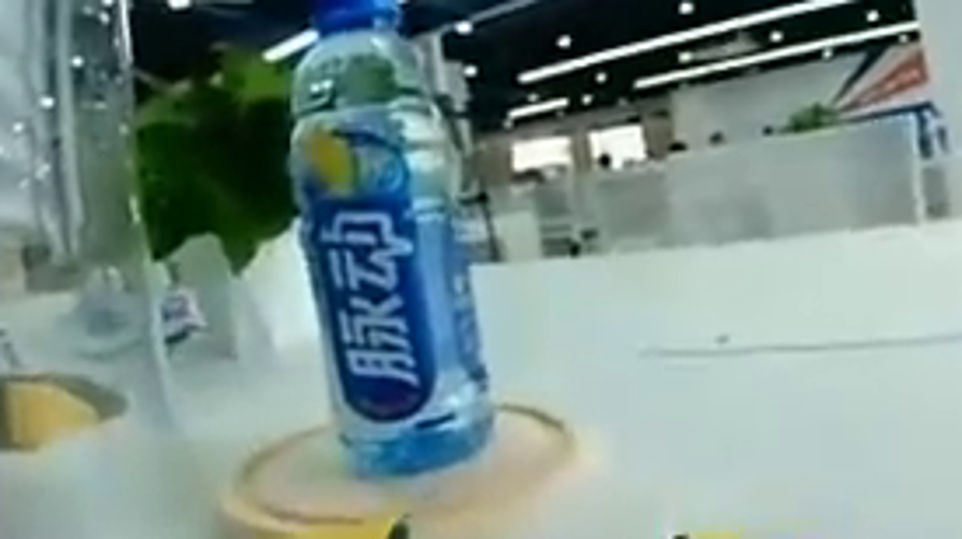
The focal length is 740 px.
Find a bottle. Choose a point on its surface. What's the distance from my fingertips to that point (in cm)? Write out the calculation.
Where the fingertips would meet: pixel (605, 477), depth ≈ 12.8 cm
Bottle: pixel (369, 138), depth ≈ 27.9 cm
Forward = object depth - fingertip depth = 27.9 - 12.8 = 15.1 cm
Right of the fingertips ≈ -7.8 cm
Down from the fingertips ≈ -6.9 cm
Total distance = sqrt(forward^2 + right^2 + down^2) = sqrt(15.1^2 + (-7.8)^2 + (-6.9)^2) = 18.3 cm
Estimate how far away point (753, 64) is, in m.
5.13
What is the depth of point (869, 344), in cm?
41.9
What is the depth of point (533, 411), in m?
0.35
